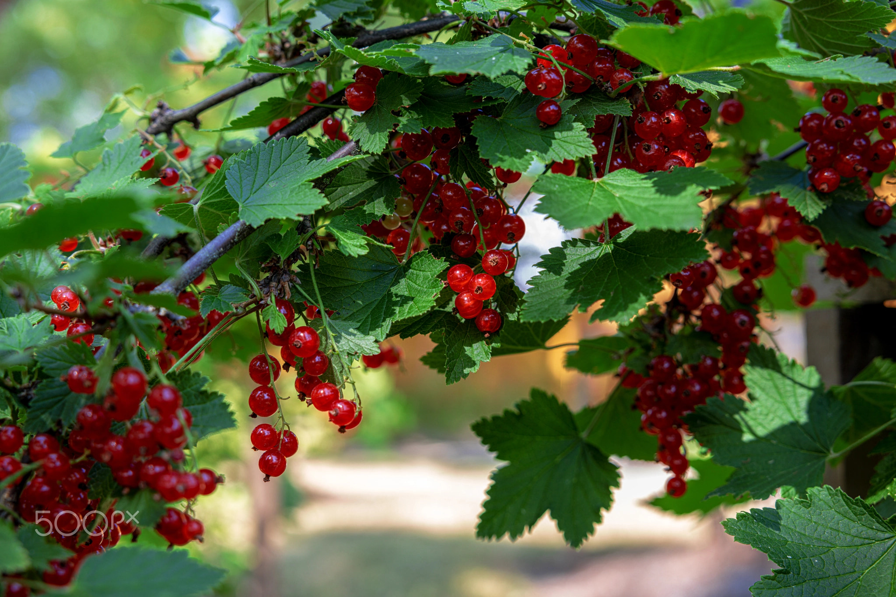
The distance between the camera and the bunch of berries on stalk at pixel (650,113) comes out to 23.7 centimeters.
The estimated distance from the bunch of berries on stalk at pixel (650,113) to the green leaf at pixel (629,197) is 3.7 centimeters.
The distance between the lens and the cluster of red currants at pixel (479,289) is 23.7 centimeters.
